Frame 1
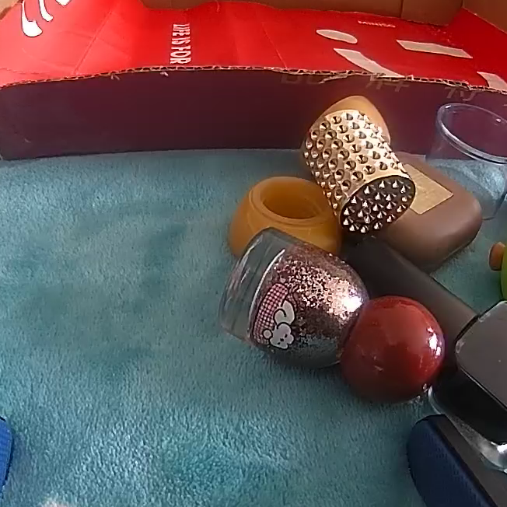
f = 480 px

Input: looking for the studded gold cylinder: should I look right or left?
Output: right
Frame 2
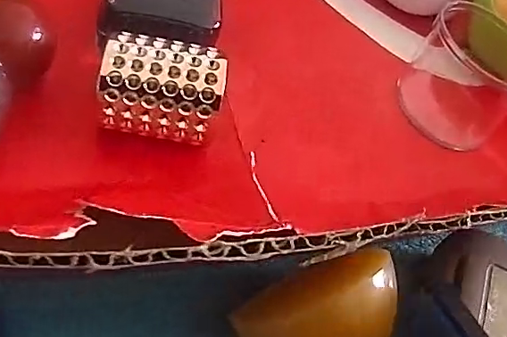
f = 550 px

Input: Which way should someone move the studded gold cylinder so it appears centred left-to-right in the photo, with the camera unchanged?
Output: right
